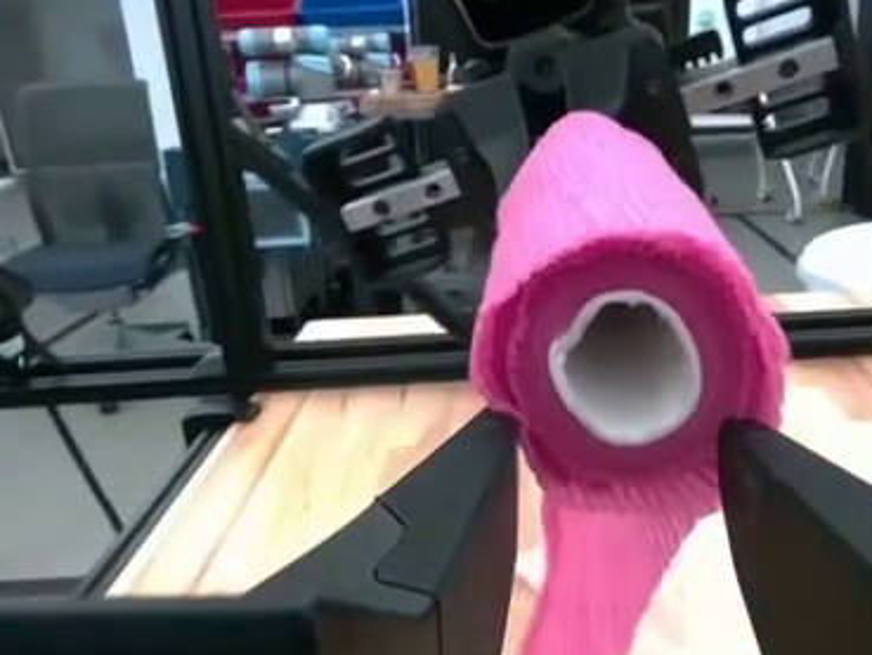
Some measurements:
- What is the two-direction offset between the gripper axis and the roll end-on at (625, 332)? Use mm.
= left: 0, up: 13
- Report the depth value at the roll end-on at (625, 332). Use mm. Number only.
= 112
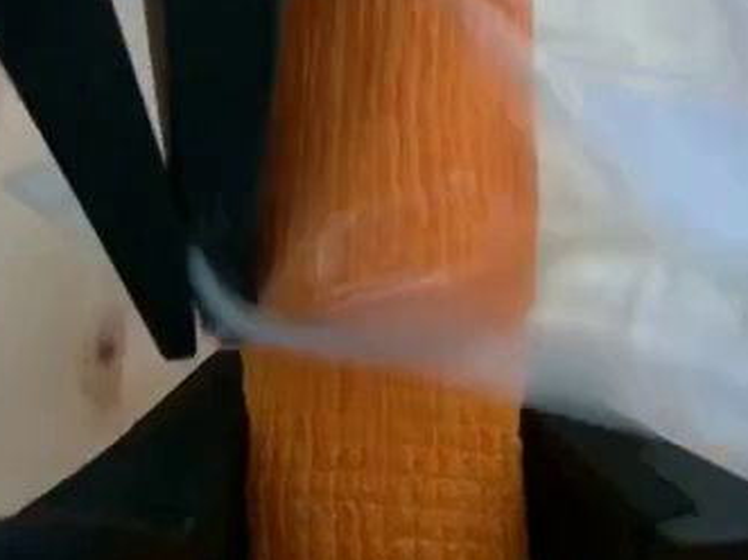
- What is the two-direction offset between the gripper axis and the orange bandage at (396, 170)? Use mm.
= right: 0, up: 35
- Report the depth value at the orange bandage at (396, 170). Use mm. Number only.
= 80
